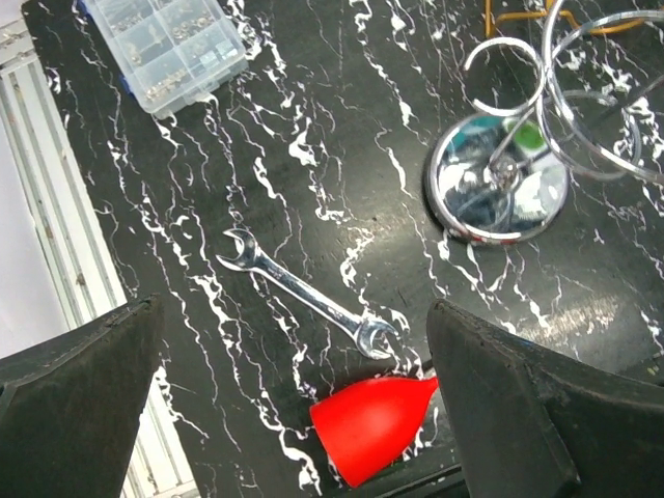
**Question:** Depth reading at pixel (245, 187), in m?
**Answer:** around 0.52m

**Question:** How far into the scene is pixel (79, 196), counting from the camera, in m?
**Answer:** around 0.53m

**Question:** Given 0.66m, is pixel (166, 194) nearer the camera than that?
**Answer:** yes

**Question:** Tell me if pixel (494, 403) is beyond 0.04m from the camera.
**Answer:** yes

**Question:** I want to know how far pixel (130, 149) is from the camera. I need it in m.
**Answer:** around 0.53m

**Question:** please estimate depth for pixel (157, 444)
I need it in m.
**Answer:** around 0.49m

**Question:** How far back from the lens is pixel (488, 468), in m?
**Answer:** around 0.10m

**Question:** For the log: distance between pixel (488, 468) and pixel (245, 187), in m?
**Answer:** around 0.45m

